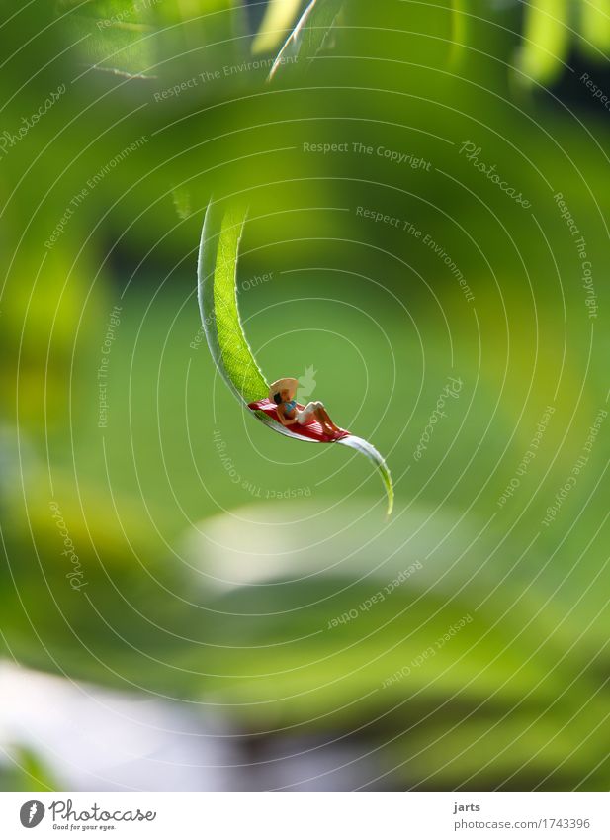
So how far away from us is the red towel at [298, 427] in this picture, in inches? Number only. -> 11.0
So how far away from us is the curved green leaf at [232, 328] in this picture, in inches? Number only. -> 11.2
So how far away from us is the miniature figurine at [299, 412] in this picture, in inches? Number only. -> 11.0
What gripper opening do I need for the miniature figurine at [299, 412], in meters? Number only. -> 0.008
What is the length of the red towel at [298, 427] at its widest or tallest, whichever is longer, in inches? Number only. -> 0.8
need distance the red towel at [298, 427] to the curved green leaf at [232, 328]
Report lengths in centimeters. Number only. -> 2.5
